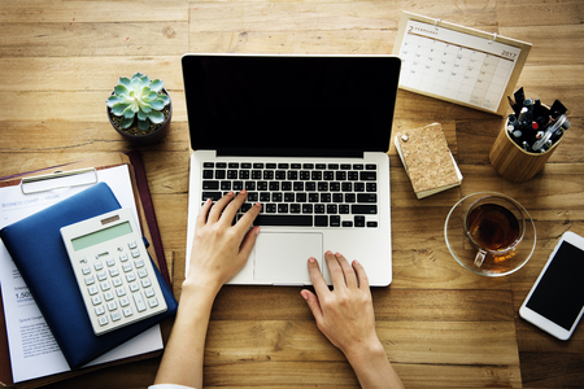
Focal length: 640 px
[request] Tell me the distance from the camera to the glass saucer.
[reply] Estimated at 98.5 centimetres.
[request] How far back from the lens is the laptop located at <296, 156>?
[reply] Approximately 99.1 centimetres.
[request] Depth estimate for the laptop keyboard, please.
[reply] Approximately 97.7 centimetres.
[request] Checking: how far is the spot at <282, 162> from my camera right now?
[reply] About 98.8 centimetres from the camera.
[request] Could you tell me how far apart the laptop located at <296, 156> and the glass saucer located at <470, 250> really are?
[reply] About 30.5 centimetres apart.
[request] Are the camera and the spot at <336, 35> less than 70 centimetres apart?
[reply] Nope
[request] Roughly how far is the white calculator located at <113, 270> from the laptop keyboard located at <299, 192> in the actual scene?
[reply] Around 29.6 centimetres.
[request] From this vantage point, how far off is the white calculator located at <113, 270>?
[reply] Its depth is about 92.4 centimetres.
